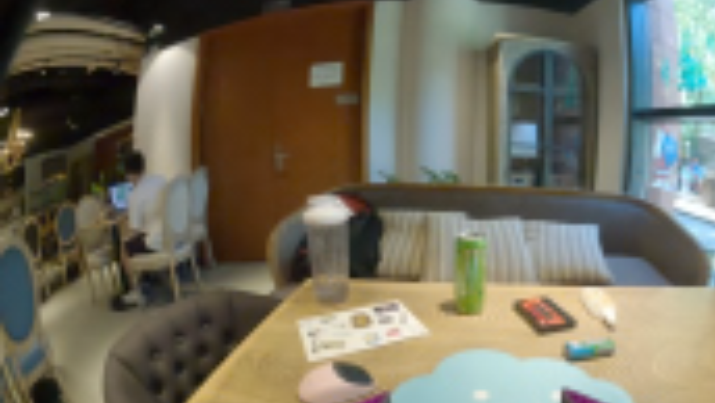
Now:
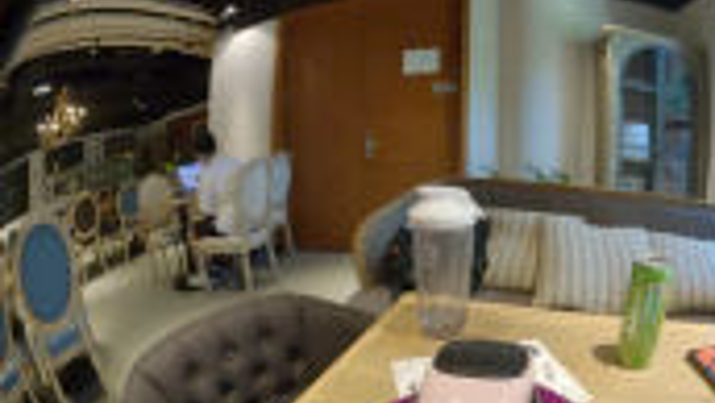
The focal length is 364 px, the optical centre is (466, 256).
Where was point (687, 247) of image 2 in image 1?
[560, 230]
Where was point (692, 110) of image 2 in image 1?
[582, 106]
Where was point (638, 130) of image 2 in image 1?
[526, 130]
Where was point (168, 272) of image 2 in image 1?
[104, 292]
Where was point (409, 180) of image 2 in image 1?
[314, 189]
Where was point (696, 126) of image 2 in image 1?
[585, 121]
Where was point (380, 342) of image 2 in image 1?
[289, 310]
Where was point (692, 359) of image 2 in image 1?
[518, 307]
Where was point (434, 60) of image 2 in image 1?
[338, 73]
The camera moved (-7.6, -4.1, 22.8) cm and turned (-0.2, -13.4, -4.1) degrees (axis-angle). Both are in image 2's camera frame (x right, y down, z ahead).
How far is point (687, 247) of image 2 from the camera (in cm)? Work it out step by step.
In image 1: (560, 230)
Lens distortion: too large to triangulate
Estimated depth ≈ 124.8 cm
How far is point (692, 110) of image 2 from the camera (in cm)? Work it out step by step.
In image 1: (582, 106)
Lens distortion: too large to triangulate
Estimated depth ≈ 225.5 cm
